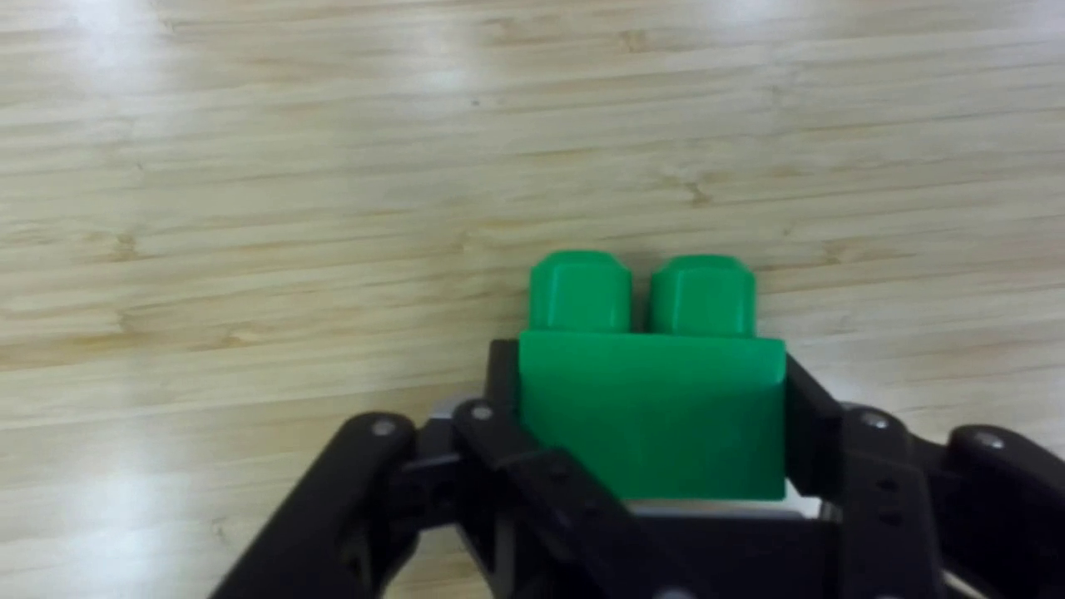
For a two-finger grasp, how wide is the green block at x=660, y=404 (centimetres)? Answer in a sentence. The real width of the green block at x=660, y=404 is roughly 6.1 centimetres.
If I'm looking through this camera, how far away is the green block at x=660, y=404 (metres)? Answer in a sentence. The estimated depth of the green block at x=660, y=404 from the camera is 0.141 metres.
